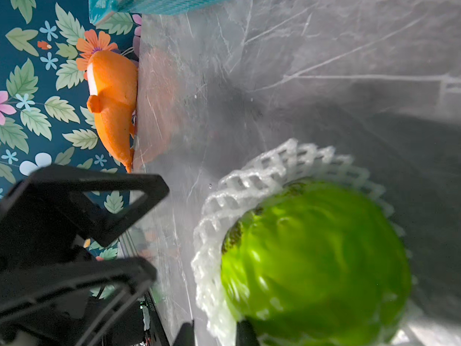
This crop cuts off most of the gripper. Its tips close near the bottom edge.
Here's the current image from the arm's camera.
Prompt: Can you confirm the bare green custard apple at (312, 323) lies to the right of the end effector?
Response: Yes

